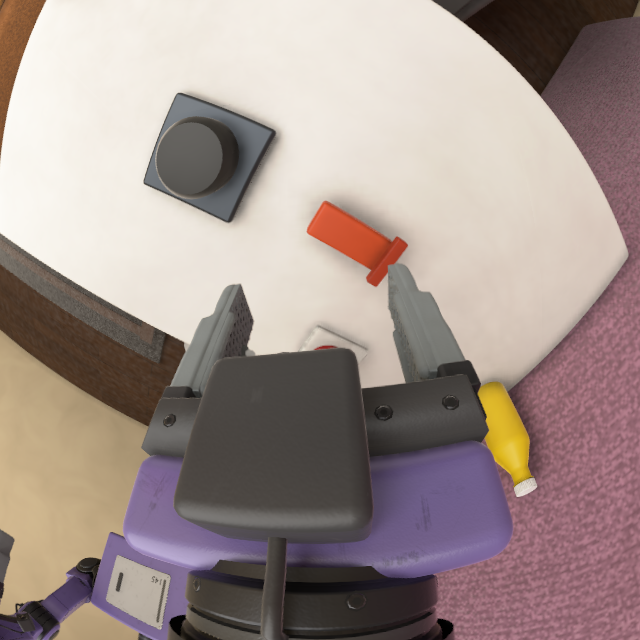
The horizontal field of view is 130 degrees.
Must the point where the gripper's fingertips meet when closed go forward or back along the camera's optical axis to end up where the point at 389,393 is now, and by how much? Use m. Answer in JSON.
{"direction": "back", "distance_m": 0.087}

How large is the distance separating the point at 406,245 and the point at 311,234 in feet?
0.328

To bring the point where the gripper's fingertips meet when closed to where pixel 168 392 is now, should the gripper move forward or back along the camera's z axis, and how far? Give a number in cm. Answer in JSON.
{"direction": "back", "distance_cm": 6.6}

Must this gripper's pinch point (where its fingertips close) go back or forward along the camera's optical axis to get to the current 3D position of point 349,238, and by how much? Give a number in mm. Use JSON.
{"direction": "forward", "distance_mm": 130}

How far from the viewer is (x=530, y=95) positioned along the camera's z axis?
196 mm

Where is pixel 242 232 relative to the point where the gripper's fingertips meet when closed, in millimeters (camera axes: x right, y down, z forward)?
(-91, -91, 164)

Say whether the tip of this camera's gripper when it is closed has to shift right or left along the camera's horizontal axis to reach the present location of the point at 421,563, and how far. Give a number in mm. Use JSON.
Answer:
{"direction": "right", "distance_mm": 21}

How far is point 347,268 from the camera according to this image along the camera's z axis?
347 mm

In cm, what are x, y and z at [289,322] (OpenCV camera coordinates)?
(-4.3, 0.4, 39.6)

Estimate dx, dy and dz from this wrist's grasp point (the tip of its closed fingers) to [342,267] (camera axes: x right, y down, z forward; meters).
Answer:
(0.030, -0.051, 0.189)

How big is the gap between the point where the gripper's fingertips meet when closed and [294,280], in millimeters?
206

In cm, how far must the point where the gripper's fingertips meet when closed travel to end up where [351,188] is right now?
19.0

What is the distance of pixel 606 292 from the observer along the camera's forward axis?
1.091 feet

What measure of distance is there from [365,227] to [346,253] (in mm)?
35

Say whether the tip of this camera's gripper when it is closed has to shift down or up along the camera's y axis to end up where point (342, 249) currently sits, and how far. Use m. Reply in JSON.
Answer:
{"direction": "up", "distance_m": 0.061}

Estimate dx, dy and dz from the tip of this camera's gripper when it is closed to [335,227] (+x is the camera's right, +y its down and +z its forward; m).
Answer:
(0.018, -0.081, 0.124)

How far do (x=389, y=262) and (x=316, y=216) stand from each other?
0.090 metres

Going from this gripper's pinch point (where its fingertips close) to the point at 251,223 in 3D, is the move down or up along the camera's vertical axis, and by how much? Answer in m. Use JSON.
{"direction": "up", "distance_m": 0.100}

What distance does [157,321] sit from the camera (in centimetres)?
40.1

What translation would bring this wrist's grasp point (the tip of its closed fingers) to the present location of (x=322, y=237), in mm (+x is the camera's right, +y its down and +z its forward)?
(5, -72, 131)
